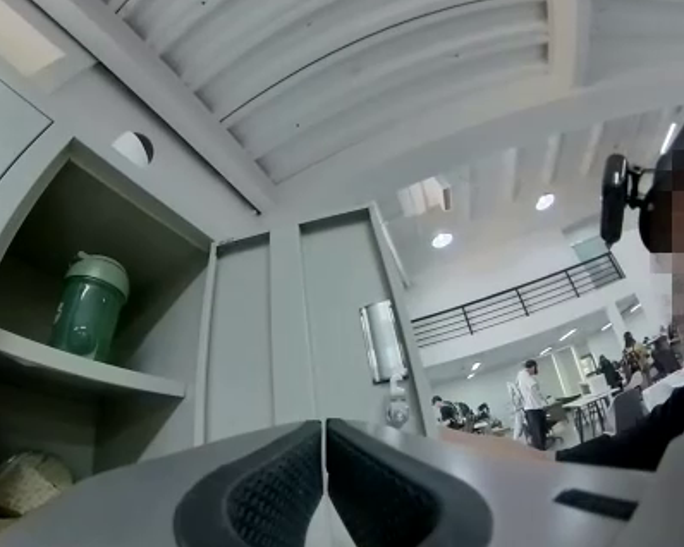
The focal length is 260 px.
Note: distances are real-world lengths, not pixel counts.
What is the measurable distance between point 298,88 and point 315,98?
100mm

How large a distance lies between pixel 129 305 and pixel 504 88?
72.40 inches

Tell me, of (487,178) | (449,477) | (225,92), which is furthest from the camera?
(487,178)

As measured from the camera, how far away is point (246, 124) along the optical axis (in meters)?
1.219

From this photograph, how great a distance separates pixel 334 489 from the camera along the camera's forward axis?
0.288 feet

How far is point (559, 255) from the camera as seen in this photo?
17.494 feet

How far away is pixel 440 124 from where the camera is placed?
120.7cm

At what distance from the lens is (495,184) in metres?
4.745

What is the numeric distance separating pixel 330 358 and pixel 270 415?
9.5cm

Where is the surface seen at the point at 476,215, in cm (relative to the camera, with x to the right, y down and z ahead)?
(294.2, -129.0, 535.3)

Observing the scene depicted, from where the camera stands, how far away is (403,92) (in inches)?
47.32

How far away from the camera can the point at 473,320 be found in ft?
19.239

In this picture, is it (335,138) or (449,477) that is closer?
(449,477)

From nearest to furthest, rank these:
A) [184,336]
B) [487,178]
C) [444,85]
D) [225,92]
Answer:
[184,336] < [225,92] < [444,85] < [487,178]

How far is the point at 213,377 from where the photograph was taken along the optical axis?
11.22 inches

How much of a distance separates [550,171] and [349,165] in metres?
5.565

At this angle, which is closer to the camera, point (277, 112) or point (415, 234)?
point (277, 112)

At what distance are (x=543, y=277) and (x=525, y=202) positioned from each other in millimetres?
1801

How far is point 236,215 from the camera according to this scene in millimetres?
1293

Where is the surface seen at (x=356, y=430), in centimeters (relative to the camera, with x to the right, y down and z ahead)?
(0.6, 6.1, 8.9)

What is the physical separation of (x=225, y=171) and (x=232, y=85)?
0.422m

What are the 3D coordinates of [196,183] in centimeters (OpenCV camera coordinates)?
(-66.2, -43.0, 107.6)

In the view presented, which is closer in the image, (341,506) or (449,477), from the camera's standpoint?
(449,477)
